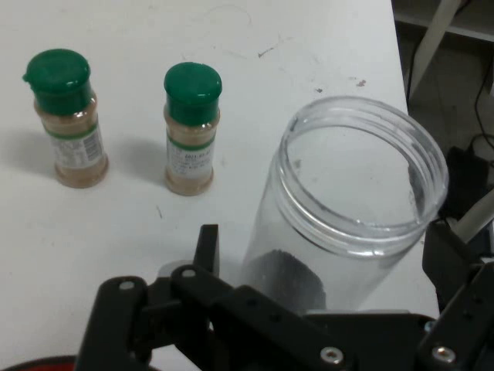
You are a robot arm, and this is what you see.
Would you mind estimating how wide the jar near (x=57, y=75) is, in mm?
34

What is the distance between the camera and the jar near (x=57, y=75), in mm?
275

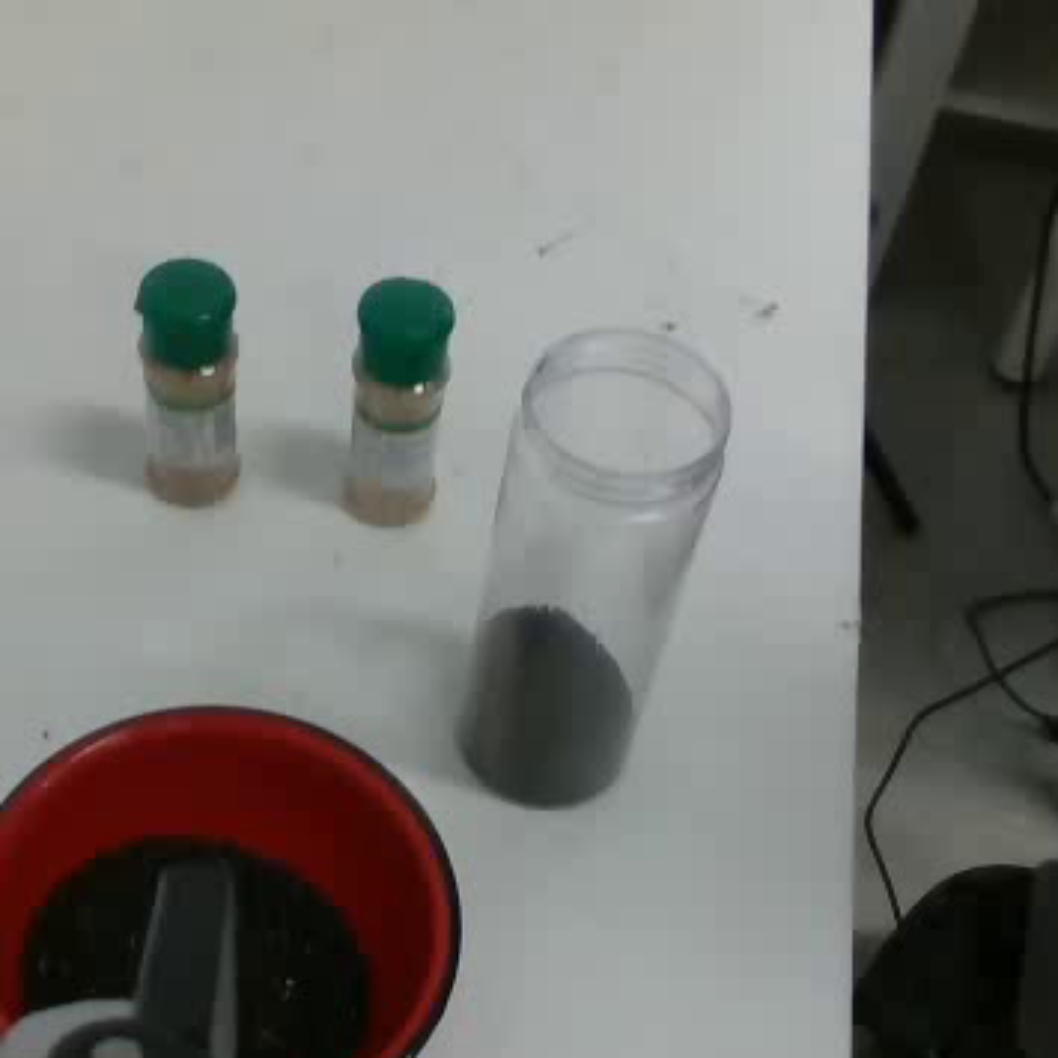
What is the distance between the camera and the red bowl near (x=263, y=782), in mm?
608

